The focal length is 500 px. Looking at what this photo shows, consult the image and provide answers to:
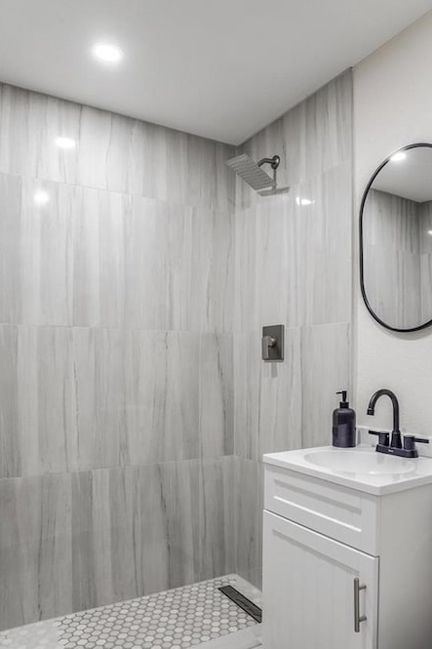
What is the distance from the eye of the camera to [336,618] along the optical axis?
1.37 m

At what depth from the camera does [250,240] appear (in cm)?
266

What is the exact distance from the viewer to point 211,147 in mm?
2776

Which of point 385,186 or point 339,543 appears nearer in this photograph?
point 339,543

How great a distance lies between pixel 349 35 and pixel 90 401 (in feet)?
6.09

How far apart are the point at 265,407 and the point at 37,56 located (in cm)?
180

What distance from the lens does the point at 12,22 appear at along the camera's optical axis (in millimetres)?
1896

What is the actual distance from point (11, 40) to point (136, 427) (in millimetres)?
1677

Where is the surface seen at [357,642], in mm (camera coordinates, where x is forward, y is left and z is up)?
(1293, -389, -876)

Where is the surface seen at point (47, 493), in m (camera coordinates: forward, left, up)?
(2.23, 0.75, -0.76)

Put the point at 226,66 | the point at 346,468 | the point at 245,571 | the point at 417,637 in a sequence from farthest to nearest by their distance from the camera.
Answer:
the point at 245,571
the point at 226,66
the point at 346,468
the point at 417,637

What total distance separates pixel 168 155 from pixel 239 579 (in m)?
2.24

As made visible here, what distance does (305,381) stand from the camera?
2.21 metres

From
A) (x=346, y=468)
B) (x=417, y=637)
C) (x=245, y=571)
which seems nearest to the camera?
(x=417, y=637)

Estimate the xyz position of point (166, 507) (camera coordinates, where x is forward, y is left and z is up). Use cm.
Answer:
(248, 25, -92)

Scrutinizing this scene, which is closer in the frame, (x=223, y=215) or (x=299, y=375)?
(x=299, y=375)

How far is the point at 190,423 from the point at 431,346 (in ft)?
4.42

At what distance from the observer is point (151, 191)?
257 cm

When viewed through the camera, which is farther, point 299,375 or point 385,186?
point 299,375

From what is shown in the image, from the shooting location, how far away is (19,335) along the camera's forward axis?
2.23 metres

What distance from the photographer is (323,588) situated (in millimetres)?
1433

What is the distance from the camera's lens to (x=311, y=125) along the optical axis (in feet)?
7.53

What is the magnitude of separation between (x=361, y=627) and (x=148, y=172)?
2.17 meters
